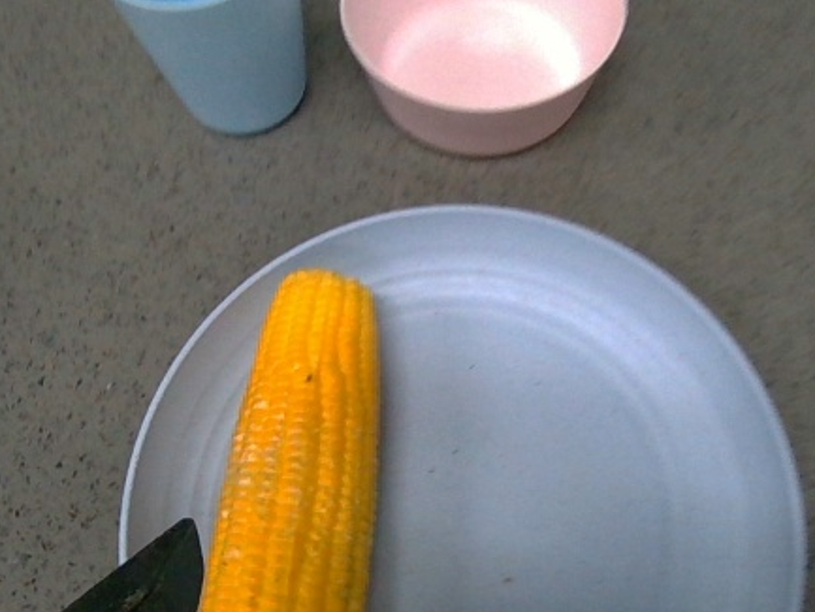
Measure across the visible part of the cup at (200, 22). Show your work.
Actual span ≈ 6.6 cm
Opposite edges: (127, 22), (302, 22)
Apparent span = 302 - 127 = 175 px
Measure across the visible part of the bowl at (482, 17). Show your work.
Actual span ≈ 11.3 cm
Opposite edges: (345, 32), (620, 32)
Apparent span = 620 - 345 = 275 px
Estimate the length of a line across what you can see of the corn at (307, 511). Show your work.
Actual span ≈ 4.7 cm
Opposite edges: (221, 502), (373, 518)
Apparent span = sqrt((373 - 221)^2 + (518 - 502)^2) = 153 px
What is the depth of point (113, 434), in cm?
28.8
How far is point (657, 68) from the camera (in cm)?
34.8
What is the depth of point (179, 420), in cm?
26.1
